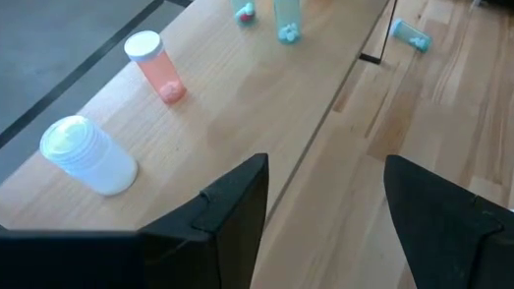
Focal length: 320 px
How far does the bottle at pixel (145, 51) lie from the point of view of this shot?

231 millimeters

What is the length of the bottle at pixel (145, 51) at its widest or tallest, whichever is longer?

65 millimeters

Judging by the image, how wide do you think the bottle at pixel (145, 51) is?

24 millimeters

